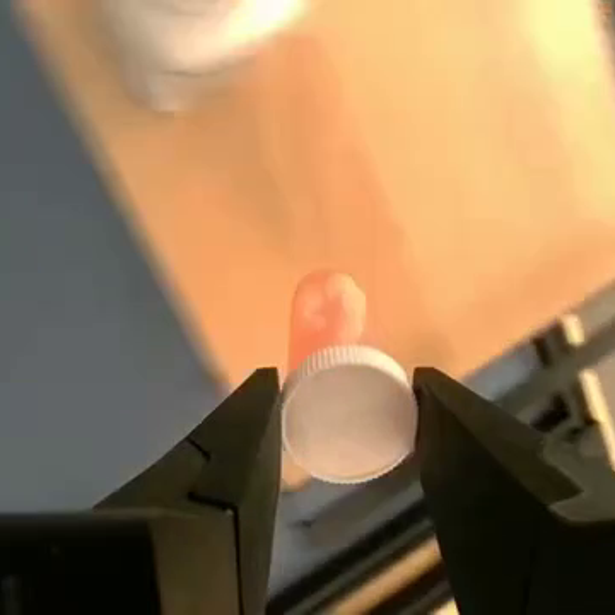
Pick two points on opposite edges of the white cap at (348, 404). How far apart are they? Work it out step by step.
Real size ≈ 2.5 cm
Edges: (348, 345), (348, 482)
Apparent size = 482 - 345 = 137 px
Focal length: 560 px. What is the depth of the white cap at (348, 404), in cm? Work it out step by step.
Distance from the camera = focal length · real size / apparent size = 560 · 2.5 / 137 = 10.2 cm
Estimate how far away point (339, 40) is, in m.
0.19
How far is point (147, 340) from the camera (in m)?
0.19
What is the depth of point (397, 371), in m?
0.10
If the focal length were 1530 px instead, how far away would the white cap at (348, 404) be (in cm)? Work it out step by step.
Distance from the camera = focal length · real size / apparent size = 1530 · 2.5 / 137 = 27.9 cm
